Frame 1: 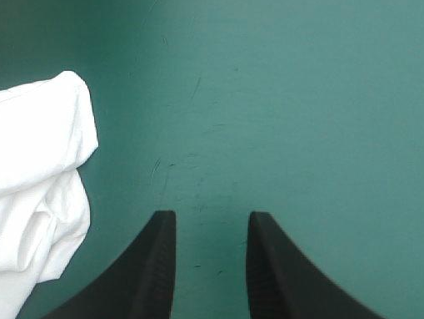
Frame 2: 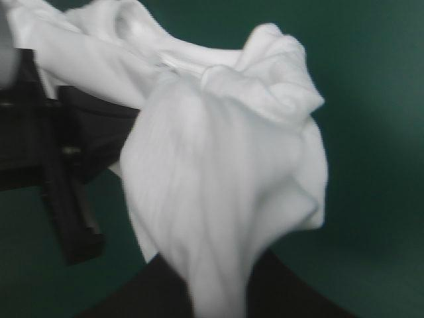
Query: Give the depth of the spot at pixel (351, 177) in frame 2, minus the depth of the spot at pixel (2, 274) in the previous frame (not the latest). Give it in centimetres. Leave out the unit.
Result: -17.5
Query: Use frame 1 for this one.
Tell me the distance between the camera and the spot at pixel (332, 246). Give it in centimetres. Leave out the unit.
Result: 35.2
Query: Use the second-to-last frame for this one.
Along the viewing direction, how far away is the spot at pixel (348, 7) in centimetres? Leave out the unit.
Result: 38.3
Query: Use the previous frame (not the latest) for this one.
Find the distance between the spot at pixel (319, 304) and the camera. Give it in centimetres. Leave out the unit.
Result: 7.6
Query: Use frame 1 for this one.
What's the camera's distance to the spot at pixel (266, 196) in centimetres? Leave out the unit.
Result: 36.1
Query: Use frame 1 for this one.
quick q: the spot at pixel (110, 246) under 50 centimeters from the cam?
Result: Yes
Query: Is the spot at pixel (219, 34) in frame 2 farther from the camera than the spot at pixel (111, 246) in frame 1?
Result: No
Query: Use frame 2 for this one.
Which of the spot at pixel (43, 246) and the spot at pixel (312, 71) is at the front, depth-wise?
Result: spot at pixel (312, 71)
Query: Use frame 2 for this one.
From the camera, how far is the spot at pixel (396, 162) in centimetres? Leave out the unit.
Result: 16.3
